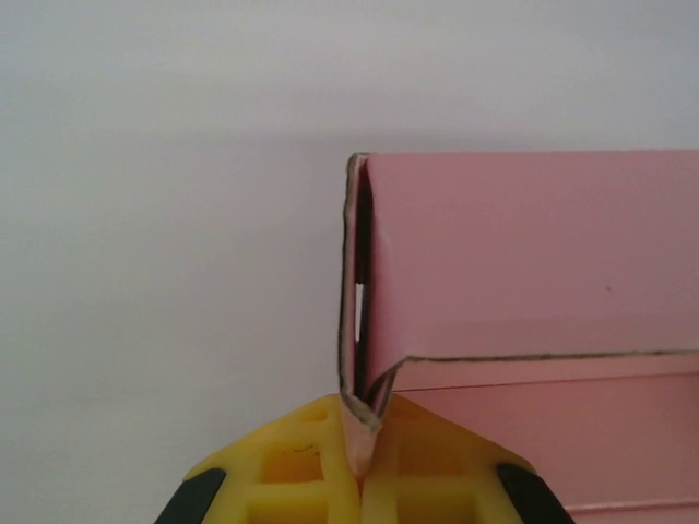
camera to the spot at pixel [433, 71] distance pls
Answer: Roughly 33.7 centimeters
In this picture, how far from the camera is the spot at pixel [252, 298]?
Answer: Roughly 23.5 centimeters
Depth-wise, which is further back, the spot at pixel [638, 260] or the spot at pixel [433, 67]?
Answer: The spot at pixel [433, 67]
